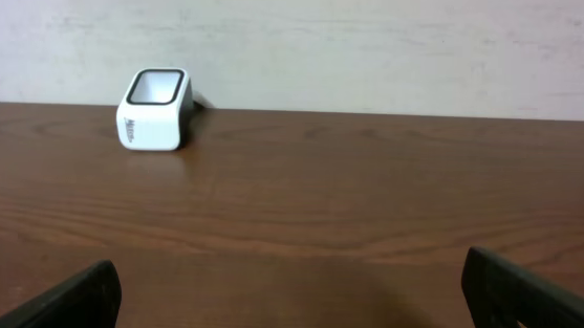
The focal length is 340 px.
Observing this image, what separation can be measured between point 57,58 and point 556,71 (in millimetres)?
841

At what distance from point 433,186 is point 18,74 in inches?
28.13

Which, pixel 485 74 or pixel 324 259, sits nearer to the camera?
pixel 324 259

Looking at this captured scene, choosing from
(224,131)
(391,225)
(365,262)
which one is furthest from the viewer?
(224,131)

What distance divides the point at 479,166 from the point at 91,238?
482 millimetres

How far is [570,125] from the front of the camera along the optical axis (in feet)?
1.95

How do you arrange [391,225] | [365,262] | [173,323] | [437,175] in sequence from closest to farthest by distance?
[173,323], [365,262], [391,225], [437,175]

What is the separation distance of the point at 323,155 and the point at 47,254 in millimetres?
338

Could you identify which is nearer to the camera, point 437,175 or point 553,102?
point 437,175

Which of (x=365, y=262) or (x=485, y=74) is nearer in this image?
(x=365, y=262)

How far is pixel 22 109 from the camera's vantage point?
594 mm

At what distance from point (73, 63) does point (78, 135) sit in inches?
6.14

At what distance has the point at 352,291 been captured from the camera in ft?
0.95

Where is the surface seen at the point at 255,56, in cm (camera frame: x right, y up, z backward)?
(-6.1, 17.9, -56.2)

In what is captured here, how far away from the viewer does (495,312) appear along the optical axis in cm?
8.4

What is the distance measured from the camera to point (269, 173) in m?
0.44

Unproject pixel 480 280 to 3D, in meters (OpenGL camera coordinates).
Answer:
(0.048, -0.030, -0.088)

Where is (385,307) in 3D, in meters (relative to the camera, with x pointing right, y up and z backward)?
(0.075, -0.116, -0.278)

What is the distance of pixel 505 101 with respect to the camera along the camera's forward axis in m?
0.59

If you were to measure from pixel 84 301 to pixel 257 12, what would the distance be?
0.52 m

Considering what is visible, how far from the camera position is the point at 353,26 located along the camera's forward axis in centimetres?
53.3

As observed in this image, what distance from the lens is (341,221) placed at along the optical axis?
1.201 ft

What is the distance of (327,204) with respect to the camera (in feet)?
1.28
